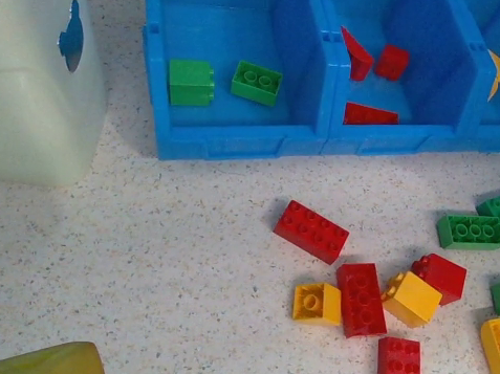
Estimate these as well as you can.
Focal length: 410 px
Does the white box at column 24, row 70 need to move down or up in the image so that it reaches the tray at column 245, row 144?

down

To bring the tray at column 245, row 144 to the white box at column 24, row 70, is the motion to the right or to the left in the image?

left

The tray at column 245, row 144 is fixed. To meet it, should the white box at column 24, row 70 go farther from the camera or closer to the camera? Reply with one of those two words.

farther

